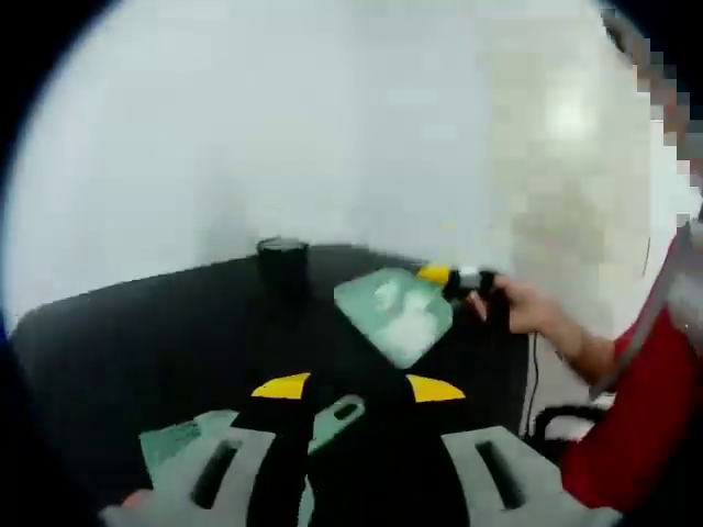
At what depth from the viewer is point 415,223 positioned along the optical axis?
72.6 centimetres

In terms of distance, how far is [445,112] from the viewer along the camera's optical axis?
0.568m

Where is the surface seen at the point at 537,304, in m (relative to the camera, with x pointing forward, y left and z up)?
(0.281, -0.279, -0.053)

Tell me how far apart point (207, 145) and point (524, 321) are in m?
0.780

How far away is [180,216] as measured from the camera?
44.9 cm

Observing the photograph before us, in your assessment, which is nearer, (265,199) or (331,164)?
(265,199)

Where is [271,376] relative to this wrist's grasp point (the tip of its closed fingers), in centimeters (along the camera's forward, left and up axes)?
(8.5, 8.7, -5.7)

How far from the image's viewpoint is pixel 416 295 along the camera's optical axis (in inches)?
13.66

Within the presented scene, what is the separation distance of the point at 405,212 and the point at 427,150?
8.65 inches

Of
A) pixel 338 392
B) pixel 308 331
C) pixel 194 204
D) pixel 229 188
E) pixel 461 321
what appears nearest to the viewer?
pixel 338 392

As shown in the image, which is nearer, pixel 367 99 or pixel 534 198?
pixel 534 198

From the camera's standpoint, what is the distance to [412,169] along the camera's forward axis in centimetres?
69.1

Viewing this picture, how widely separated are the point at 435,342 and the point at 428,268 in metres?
0.124

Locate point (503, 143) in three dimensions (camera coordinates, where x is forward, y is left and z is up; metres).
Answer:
(0.489, -0.410, 0.362)

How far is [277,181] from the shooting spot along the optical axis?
0.653 metres

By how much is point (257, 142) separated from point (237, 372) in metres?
0.615

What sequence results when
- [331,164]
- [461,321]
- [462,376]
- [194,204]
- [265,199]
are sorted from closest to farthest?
[462,376]
[461,321]
[194,204]
[265,199]
[331,164]

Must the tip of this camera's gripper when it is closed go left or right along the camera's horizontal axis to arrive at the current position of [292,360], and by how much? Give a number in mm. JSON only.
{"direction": "left", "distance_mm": 71}

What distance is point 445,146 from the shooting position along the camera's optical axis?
60.3 cm

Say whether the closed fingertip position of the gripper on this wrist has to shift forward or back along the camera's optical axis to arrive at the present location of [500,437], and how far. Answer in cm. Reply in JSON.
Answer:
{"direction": "back", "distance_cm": 7.5}

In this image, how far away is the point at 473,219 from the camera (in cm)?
60.4

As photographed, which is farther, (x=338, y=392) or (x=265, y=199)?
(x=265, y=199)

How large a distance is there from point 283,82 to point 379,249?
2.221ft

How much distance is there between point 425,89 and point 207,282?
853mm

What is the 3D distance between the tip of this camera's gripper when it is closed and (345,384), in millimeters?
109

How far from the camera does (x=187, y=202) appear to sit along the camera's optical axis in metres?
0.453

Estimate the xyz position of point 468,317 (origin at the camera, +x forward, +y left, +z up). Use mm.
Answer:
(370, -192, -82)
